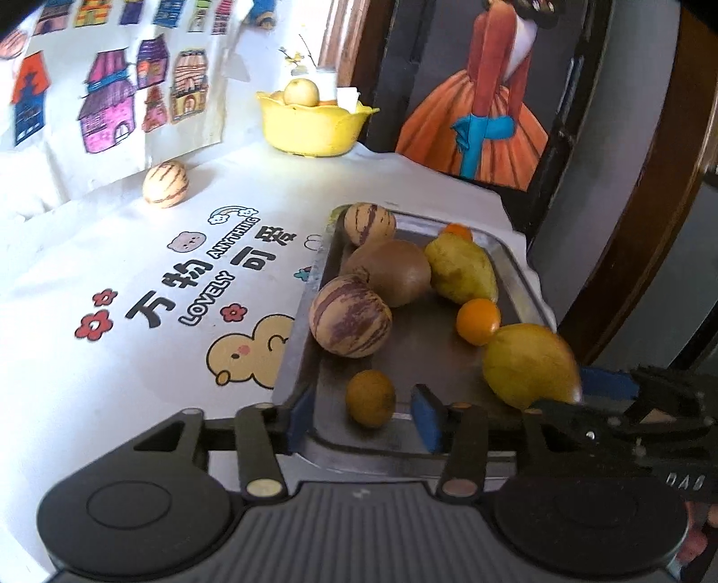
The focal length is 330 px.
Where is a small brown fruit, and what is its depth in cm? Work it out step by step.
Location: (370, 397)
Edge pixels: (370, 369), (370, 429)
Size in pixels = 429 − 369 = 60 px
Physical size ≈ 3.1 cm
Distance = focal length × physical size / size in pixels = 330 × 3.1 / 60 = 17.1 cm
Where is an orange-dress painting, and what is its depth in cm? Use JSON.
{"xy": [483, 112], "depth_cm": 83.6}
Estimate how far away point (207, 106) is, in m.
0.370
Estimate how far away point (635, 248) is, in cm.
66.9
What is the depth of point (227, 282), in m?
0.237
